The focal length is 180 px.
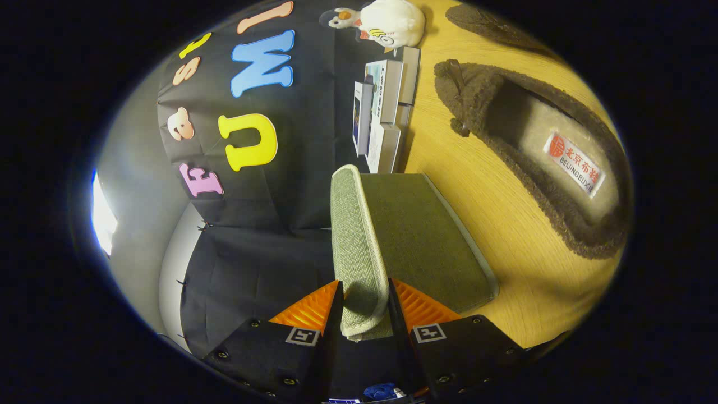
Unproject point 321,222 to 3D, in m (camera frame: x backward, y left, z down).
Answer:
(-1.195, 0.285, 0.102)

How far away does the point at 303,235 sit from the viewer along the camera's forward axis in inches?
44.34

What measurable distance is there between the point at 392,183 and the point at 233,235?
122.8cm

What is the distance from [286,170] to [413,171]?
713mm

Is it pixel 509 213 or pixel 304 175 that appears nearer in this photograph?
pixel 509 213

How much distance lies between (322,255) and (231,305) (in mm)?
669

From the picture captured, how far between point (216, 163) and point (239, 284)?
2.625 feet

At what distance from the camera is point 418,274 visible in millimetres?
176

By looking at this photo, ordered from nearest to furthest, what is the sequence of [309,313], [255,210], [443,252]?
[309,313] < [443,252] < [255,210]

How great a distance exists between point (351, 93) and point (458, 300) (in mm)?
812

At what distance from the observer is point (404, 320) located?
8.2cm

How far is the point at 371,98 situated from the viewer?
0.39m

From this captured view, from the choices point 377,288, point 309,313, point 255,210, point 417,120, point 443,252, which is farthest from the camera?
point 255,210

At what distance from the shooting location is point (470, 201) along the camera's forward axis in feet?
0.75

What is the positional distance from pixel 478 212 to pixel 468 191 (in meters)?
0.04

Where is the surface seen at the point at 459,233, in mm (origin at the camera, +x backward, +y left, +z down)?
(-228, -131, 39)

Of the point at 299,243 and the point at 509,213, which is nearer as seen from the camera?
the point at 509,213

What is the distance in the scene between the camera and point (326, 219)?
117.3cm

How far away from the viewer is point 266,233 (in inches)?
43.07

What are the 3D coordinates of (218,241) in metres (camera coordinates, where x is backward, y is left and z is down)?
(-0.971, 1.016, 0.260)

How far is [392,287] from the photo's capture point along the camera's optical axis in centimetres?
12.3

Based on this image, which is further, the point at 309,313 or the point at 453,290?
the point at 453,290

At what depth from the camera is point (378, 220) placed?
0.23m
